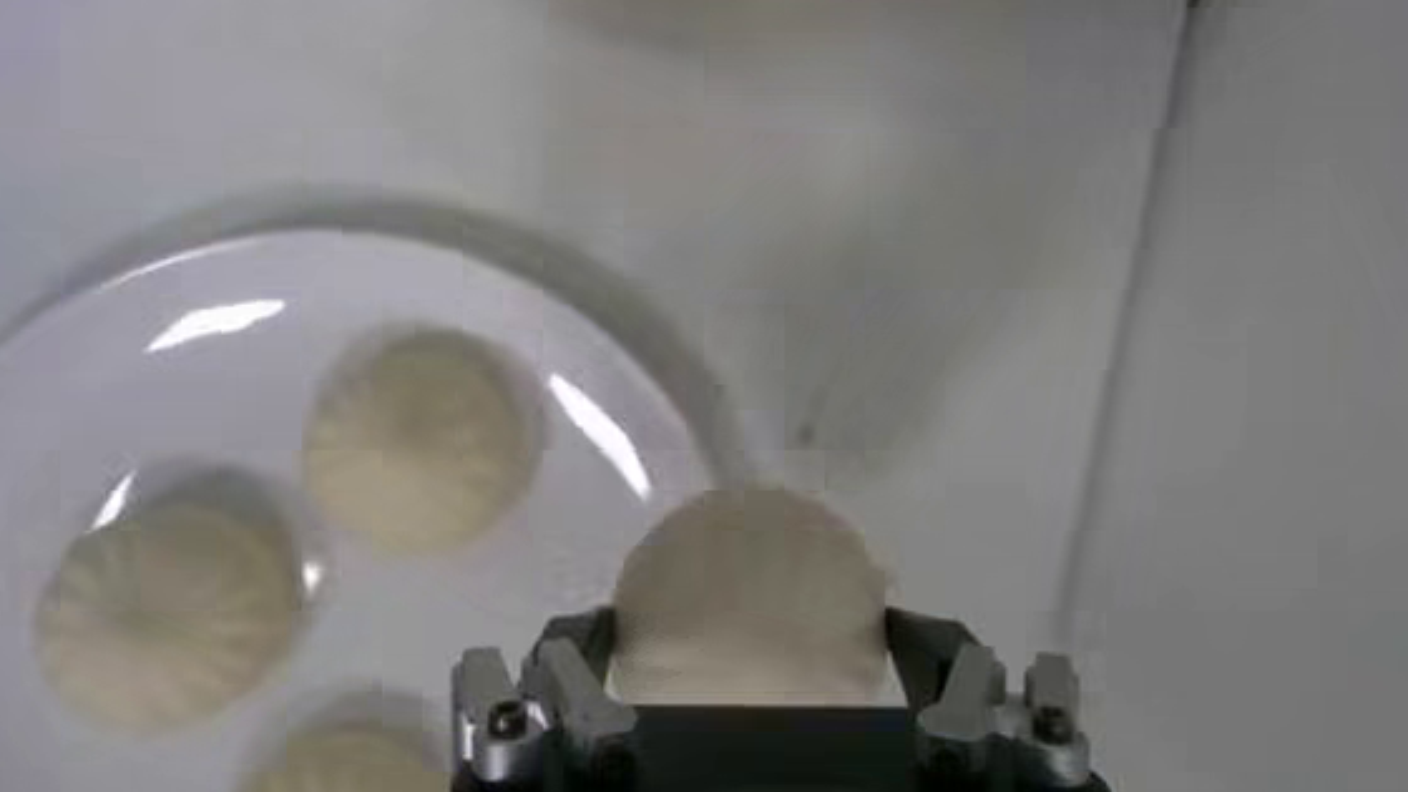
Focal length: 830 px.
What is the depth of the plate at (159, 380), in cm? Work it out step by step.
True size ≈ 19.3 cm
Opposite edges: (84, 292), (331, 713)
Size in the image = √((331 − 84)² + (713 − 292)²) = 488 px
Depth = focal length × true size ÷ size in the image = 830 × 19.3 ÷ 488 = 32.8 cm
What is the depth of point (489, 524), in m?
0.36
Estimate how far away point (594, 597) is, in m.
0.37
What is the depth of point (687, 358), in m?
0.39
